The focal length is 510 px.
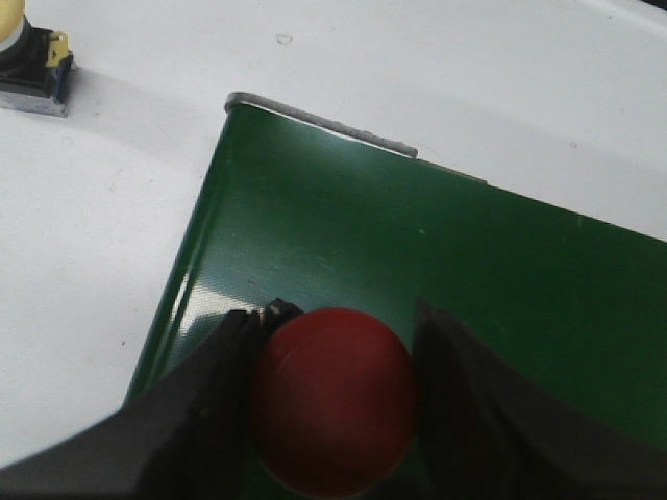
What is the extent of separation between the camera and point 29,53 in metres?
0.23

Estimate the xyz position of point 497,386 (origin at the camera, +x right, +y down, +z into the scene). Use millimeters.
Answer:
(27, 27, 86)

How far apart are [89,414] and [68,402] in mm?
11

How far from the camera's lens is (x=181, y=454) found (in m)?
0.07

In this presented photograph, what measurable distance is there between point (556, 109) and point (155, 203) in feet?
0.78

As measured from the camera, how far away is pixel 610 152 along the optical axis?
0.31m

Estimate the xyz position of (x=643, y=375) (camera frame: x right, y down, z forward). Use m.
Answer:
(0.126, 0.061, 0.211)

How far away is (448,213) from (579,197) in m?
0.13

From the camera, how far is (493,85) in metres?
0.31

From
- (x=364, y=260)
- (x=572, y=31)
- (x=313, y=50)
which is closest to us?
(x=364, y=260)

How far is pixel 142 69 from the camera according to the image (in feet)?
0.90

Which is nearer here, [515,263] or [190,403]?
[190,403]

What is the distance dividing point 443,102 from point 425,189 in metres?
0.11

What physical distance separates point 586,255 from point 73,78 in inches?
10.35

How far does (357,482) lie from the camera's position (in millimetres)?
107

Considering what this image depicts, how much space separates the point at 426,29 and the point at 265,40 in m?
0.10

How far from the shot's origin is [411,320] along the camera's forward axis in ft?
0.66

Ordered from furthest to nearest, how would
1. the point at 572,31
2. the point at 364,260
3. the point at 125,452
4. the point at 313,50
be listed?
the point at 572,31 > the point at 313,50 > the point at 364,260 > the point at 125,452

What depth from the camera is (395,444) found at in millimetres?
110

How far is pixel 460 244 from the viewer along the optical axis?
0.21 meters

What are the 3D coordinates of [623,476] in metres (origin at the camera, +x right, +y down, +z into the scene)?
(0.034, 0.030, 0.061)

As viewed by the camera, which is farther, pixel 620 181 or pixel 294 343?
pixel 620 181

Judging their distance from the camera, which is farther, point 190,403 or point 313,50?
point 313,50
